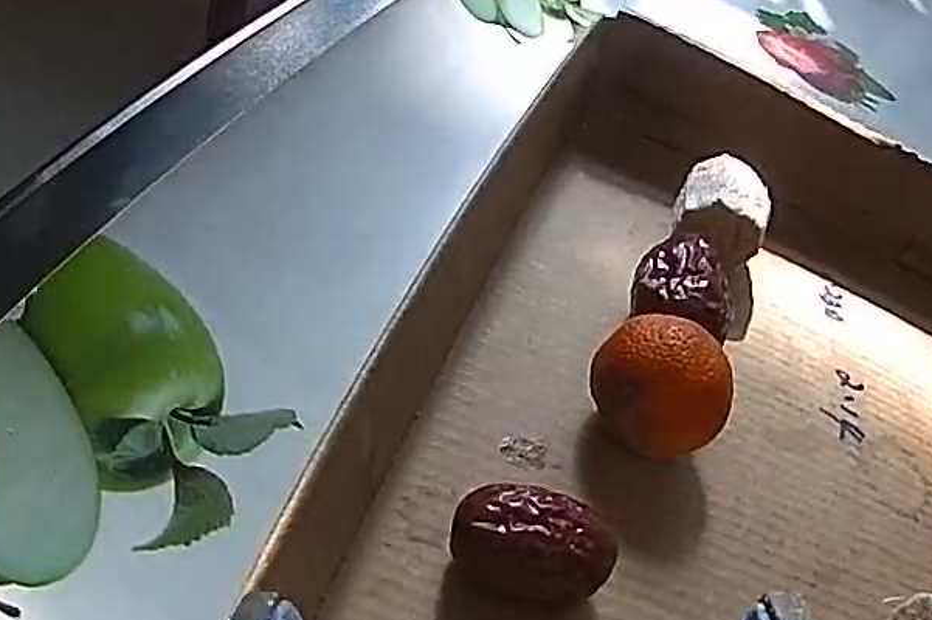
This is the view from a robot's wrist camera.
Question: Measure the width of the wrinkled dark date seen at (x=531, y=544) from the image.
Answer: My estimate is 22 mm.

Question: What is the length of the wrinkled dark date seen at (x=531, y=544) at its widest or tallest, whichever is longer?
Answer: I'd guess 32 mm.

